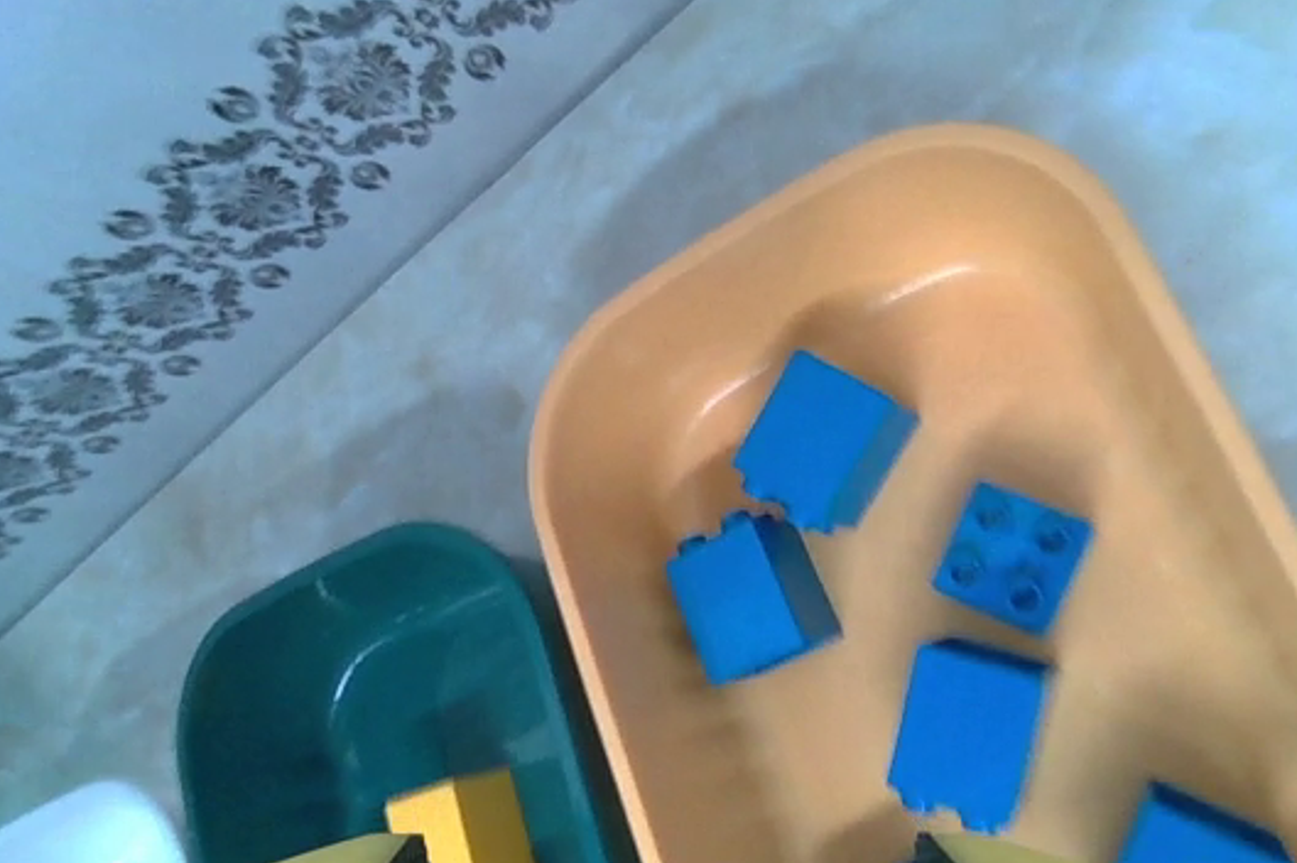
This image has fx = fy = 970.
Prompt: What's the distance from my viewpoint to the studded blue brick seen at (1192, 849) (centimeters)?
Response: 21.6 centimeters

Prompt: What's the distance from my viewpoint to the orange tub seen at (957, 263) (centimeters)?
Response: 27.5 centimeters

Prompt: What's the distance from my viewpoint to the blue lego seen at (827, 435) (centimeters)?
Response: 26.4 centimeters

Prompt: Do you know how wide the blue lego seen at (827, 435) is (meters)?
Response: 0.040 meters

